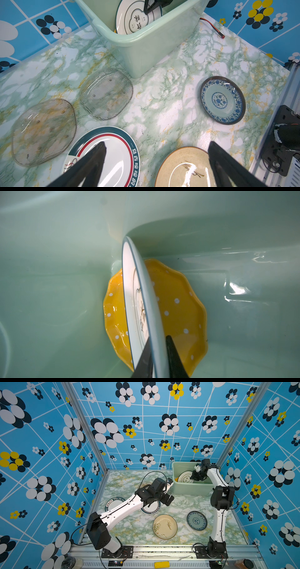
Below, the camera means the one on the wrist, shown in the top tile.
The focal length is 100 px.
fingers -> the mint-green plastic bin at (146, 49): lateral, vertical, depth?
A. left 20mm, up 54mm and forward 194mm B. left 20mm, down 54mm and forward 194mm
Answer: A
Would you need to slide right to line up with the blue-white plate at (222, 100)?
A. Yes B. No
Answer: A
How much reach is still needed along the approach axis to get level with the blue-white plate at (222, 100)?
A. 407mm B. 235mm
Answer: B
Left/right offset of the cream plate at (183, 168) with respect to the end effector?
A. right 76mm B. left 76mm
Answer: A
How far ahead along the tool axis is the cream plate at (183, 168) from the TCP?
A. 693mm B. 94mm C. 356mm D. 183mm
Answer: B
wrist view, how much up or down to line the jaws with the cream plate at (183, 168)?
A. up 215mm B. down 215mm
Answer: B
